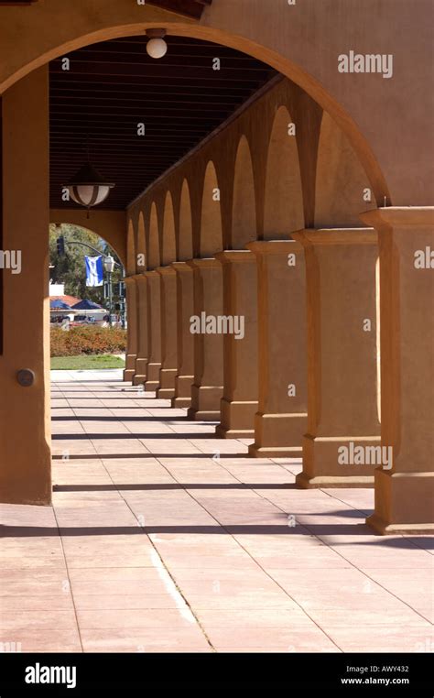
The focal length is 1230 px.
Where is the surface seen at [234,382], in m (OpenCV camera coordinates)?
(0.25, 0.47, 17.30)

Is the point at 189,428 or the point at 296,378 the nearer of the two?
the point at 296,378

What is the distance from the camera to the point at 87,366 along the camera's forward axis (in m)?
40.2

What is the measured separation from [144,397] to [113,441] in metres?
9.21

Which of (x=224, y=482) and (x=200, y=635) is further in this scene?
(x=224, y=482)

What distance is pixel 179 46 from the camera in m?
12.2

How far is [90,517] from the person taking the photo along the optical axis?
1044cm

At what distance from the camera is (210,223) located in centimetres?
1978

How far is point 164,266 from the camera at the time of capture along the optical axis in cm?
2495

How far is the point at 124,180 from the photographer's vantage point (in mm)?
24500

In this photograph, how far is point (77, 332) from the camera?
4716 cm

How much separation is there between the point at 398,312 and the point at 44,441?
3430 millimetres

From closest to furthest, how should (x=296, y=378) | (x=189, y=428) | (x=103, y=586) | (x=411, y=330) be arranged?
(x=103, y=586) < (x=411, y=330) < (x=296, y=378) < (x=189, y=428)

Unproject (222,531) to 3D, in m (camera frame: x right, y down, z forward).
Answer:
(0.05, 1.45, 9.77)

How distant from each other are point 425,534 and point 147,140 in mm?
10655

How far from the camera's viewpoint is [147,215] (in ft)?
87.9

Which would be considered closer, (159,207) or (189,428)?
(189,428)

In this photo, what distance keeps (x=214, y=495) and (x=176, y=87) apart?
5.10 meters

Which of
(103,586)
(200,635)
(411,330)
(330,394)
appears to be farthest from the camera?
(330,394)

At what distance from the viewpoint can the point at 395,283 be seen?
963cm

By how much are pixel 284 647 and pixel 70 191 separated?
10.3 m

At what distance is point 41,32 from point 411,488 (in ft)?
14.6

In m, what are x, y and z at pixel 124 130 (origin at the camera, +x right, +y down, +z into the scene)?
(-1.31, -3.12, 17.64)
